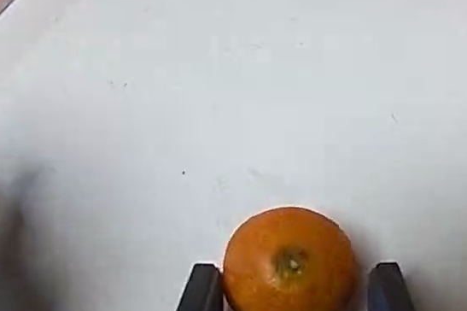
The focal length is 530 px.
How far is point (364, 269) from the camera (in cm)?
13.5
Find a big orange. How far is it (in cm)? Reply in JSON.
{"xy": [290, 272], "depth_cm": 11.1}
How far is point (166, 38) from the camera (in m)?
0.19
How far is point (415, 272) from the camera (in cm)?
13.2
